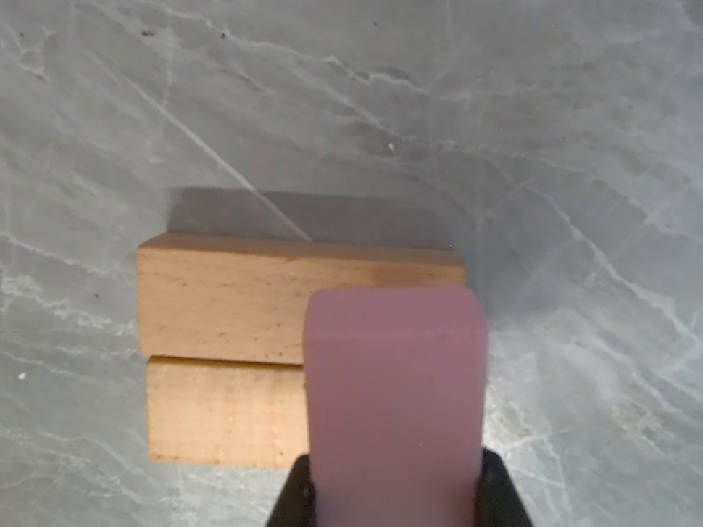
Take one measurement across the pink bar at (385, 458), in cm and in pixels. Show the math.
Real span ≈ 2.8 cm
Opposite edges: (310, 460), (480, 456)
Apparent span = √((480 - 310)² + (460 - 456)²) = 170 px
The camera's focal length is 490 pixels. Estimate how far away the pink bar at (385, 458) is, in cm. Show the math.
Depth = focal length × real span / apparent span = 490 × 2.8 / 170 = 8.1 cm
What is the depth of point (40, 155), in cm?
12.2
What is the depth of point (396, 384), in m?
0.078
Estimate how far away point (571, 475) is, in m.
0.135
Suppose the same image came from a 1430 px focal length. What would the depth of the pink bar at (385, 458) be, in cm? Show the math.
Depth = focal length × real span / apparent span = 1430 × 2.8 / 170 = 23.6 cm
